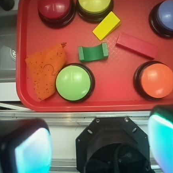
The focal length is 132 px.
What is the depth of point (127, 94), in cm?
29.7
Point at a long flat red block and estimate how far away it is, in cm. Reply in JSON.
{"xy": [137, 45], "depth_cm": 28.3}
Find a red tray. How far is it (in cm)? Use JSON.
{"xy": [111, 97], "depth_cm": 29.7}
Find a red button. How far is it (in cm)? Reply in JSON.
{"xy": [54, 6], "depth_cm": 26.9}
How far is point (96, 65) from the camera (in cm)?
29.9
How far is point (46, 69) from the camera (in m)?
0.27
